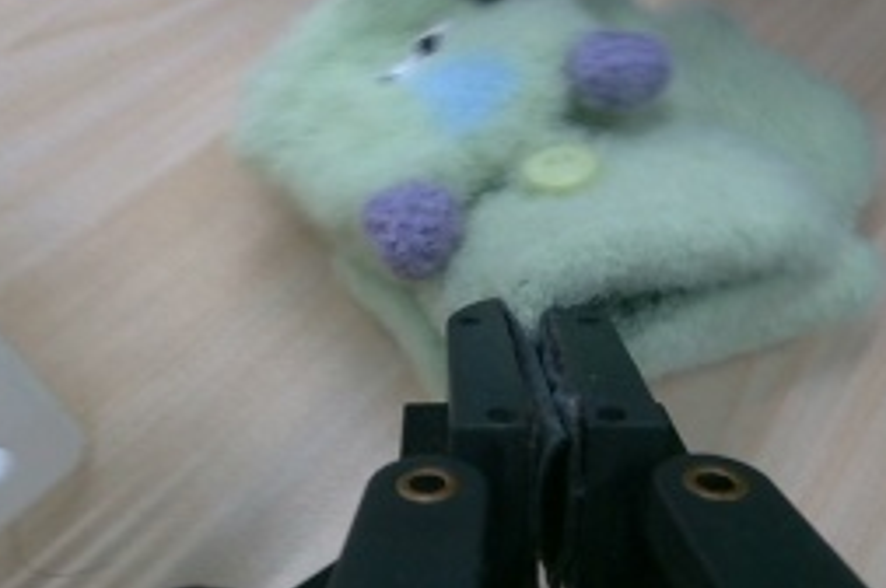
1. Asked which side of the purple knob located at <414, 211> the yellow button located at <562, 166> is on, which answer would be a lie, right or left?
1. right
2. left
2
2. Measuring horizontal pixel position from the image's left edge, is the purple knob nearer to that edge than the yellow button located at <562, 166>?
1. no
2. yes
2
